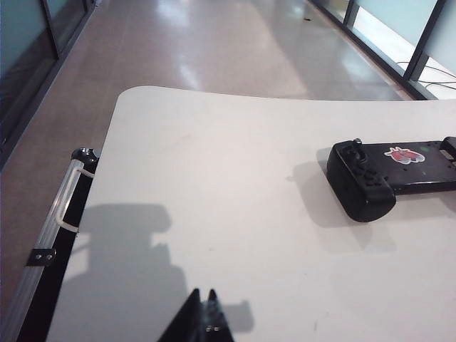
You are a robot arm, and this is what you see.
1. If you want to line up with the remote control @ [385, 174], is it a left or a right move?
Right
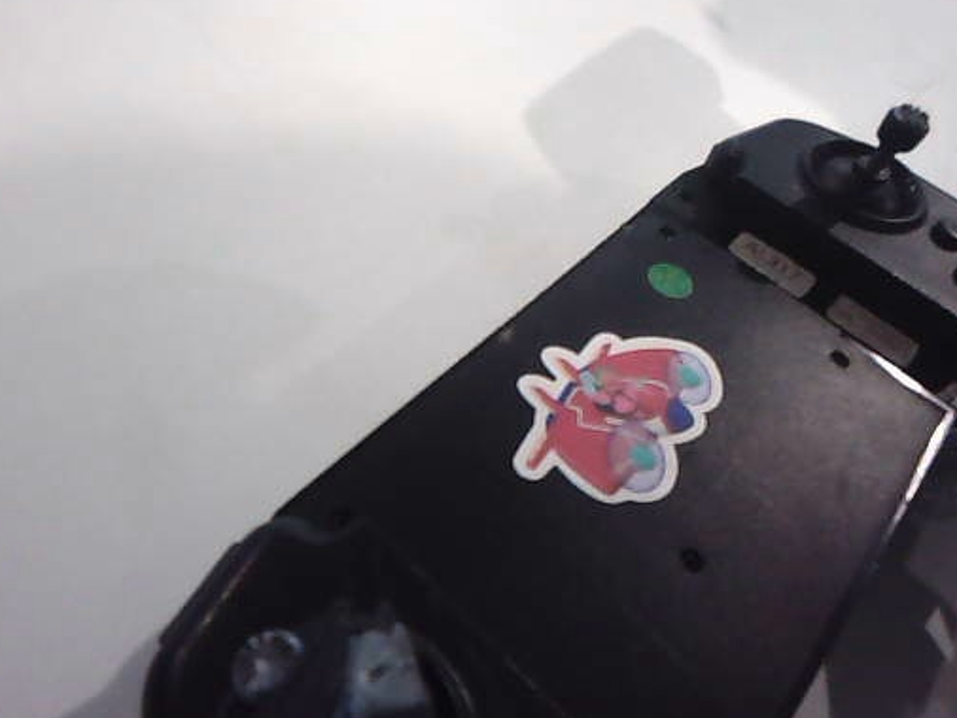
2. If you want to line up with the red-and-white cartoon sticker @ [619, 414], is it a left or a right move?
Right
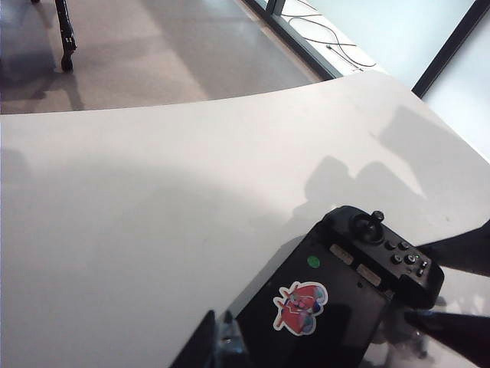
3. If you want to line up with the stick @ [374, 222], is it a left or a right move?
Right
